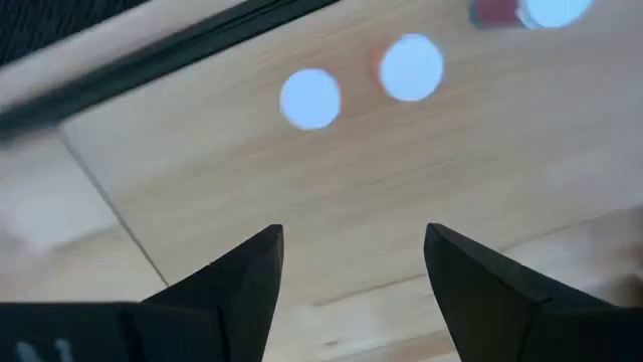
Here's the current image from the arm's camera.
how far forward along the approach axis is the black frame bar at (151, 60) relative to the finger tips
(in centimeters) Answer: 12.0
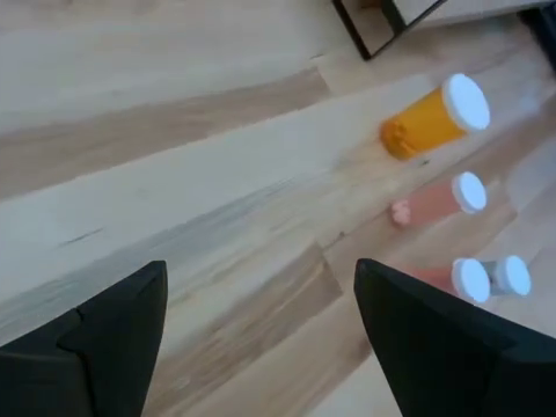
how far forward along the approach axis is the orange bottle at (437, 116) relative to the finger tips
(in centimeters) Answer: 19.1
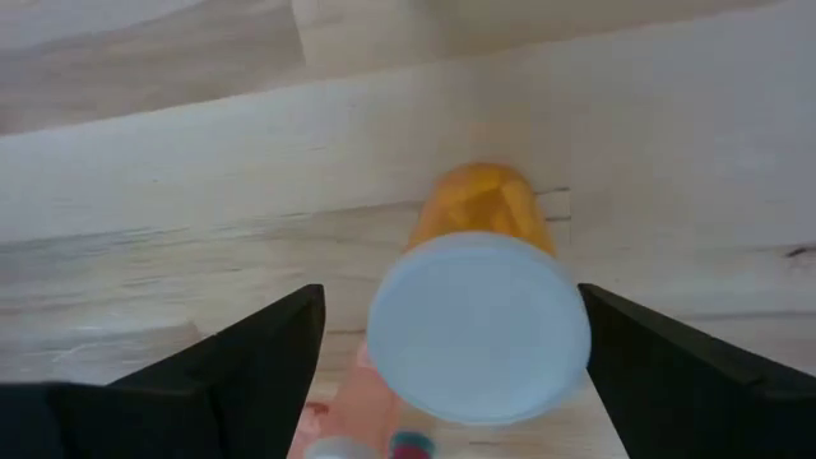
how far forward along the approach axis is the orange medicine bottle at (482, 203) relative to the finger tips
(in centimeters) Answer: 1.7
